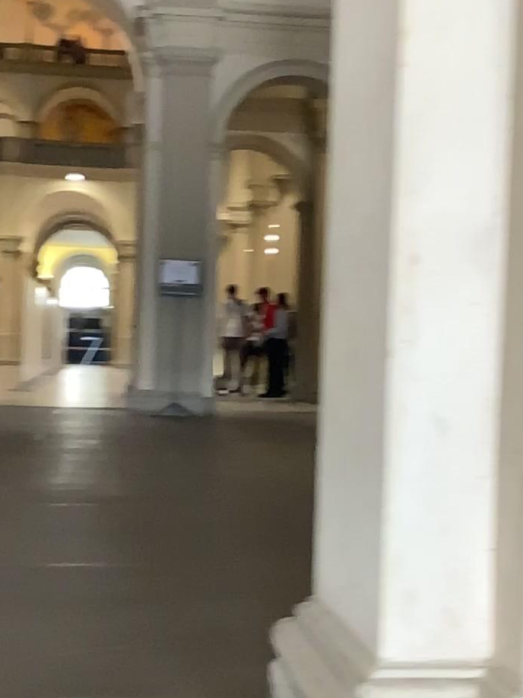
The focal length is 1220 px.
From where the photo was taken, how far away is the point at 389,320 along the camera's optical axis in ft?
6.39

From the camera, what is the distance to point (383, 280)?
6.42 feet

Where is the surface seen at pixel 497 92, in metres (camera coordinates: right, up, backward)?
(0.38, 0.41, -1.97)

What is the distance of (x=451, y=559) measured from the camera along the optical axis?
1958mm

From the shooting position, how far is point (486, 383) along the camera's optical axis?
195cm

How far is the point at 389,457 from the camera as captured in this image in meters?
1.94

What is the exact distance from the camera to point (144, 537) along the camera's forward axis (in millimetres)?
4757

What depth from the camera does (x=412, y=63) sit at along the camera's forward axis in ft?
6.40

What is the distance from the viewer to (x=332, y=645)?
2175 millimetres

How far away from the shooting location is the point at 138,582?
12.8ft
